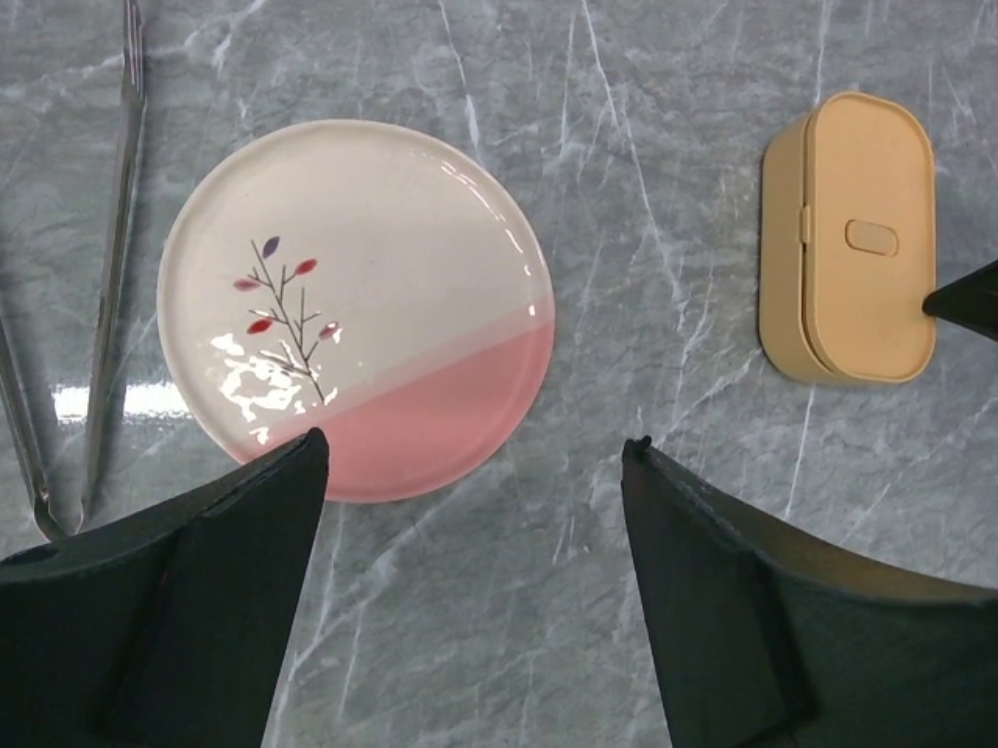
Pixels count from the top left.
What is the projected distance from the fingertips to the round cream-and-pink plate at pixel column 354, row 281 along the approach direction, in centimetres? 17.1 centimetres
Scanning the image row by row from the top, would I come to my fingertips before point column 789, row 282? No
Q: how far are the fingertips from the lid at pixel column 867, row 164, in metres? 0.383 metres
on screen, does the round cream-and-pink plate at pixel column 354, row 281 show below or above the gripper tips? Above
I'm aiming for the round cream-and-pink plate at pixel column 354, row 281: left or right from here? Left
